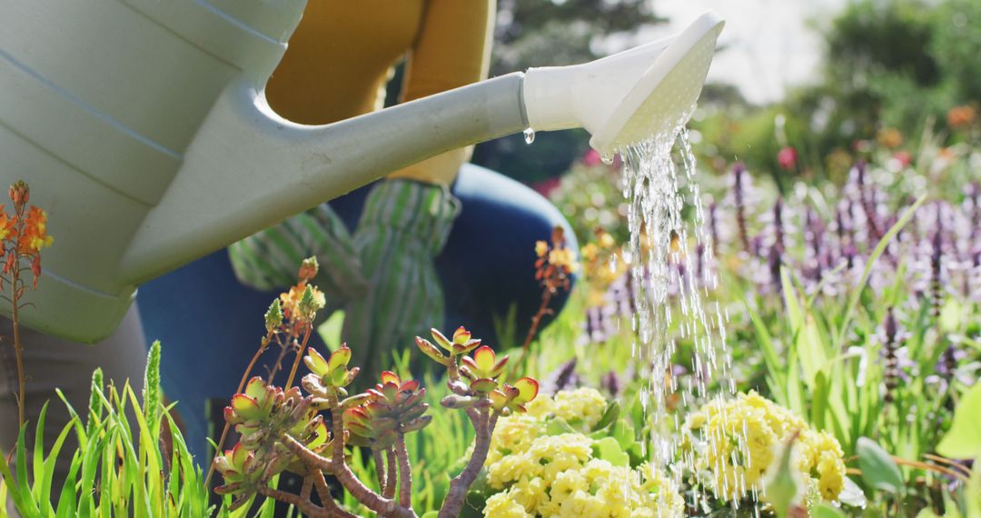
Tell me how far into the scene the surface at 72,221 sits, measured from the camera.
95.2 centimeters
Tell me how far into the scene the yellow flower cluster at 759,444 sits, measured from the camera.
106.9 centimeters
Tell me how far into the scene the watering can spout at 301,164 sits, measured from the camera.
93.4 centimeters
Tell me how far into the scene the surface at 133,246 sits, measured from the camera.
96.6 centimeters
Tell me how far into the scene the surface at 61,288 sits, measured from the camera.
96.6 centimeters
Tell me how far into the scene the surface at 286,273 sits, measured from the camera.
132.3 centimeters
